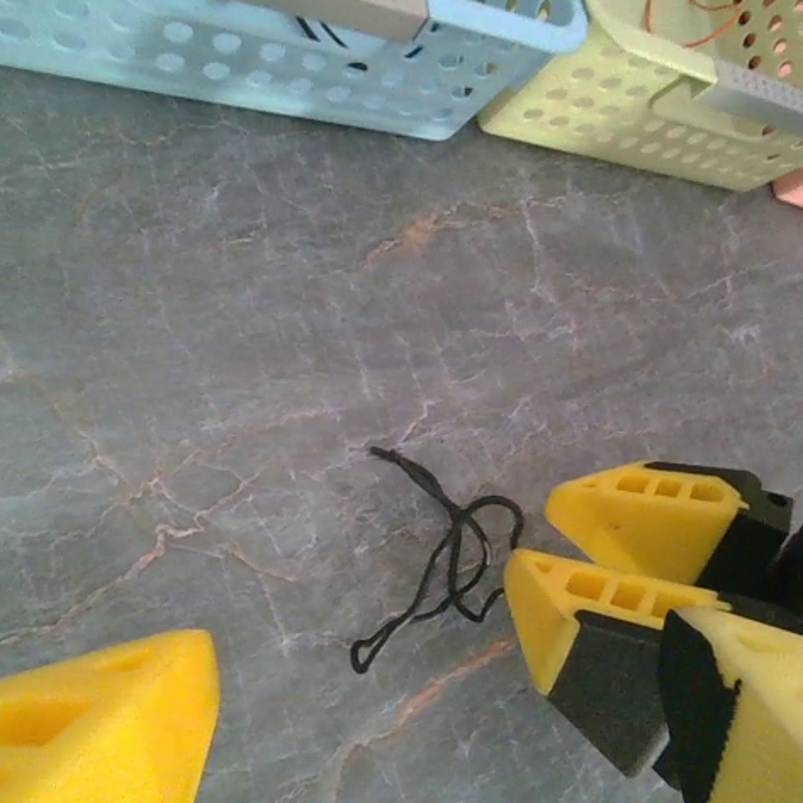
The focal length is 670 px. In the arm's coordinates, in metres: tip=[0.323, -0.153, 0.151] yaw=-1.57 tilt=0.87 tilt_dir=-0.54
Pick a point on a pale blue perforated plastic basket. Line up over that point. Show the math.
Pale blue perforated plastic basket: at (148, 65)
Going straight down, the gripper lands at: (214, 607)
Offset right in the picture ≈ -0.040 m
Offset up in the picture ≈ 0.169 m
Picture right, in the arm's axes = (cos(yaw), sin(yaw)) = (cos(-1.57), sin(-1.57)) = (0.001, -1.000)
Picture up, in the arm's axes = (-sin(yaw), cos(yaw)) = (1.000, 0.001)
Move = offset right × picture right + offset up × picture up = -0.040 × (0.001, -1.000) + 0.169 × (1.000, 0.001) = (0.169, 0.040) m
Goal = tip + move = (0.323, -0.153) + (0.169, 0.040) = (0.492, -0.113) m
Distance to move = √(0.169² + 0.040²) = 0.174 m
Already lined up (within 0.02 m)? 0.174 ≥ 0.02, so no
